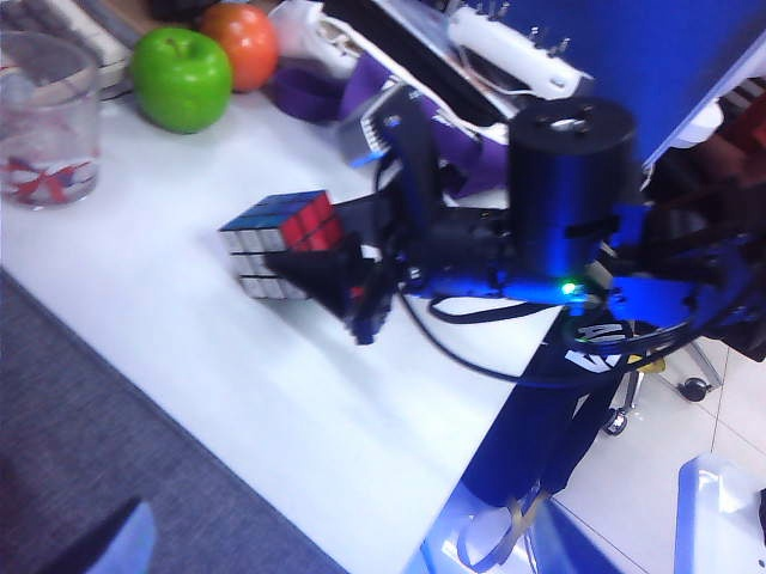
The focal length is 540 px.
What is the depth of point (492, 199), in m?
0.59
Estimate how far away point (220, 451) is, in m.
0.33
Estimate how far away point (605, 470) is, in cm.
138.0
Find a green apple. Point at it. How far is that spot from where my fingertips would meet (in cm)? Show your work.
Where the fingertips would meet: at (340, 506), depth ≈ 9.5 cm
Green apple: at (180, 66), depth ≈ 43.0 cm
Forward = object depth - fingertip depth = 43.0 - 9.5 = 33.5 cm
Right of the fingertips ≈ -15.8 cm
Down from the fingertips ≈ -21.3 cm
Straight-line distance = √(forward² + right² + down²) = √(33.5² + (-15.8)² + (-21.3)²) = 42.7 cm
